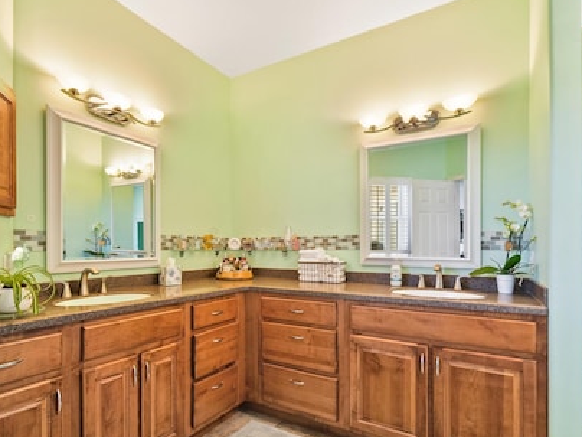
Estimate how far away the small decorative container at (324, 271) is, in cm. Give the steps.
Edge pixels: (297, 272), (346, 273)
True span ≈ 38.8 cm
Apparent span = √((346 − 297)² + (273 − 272)²) = 49 px
Focal length ≈ 330 px
Depth = focal length × true span / apparent span = 330 × 38.8 / 49 = 261.3 cm
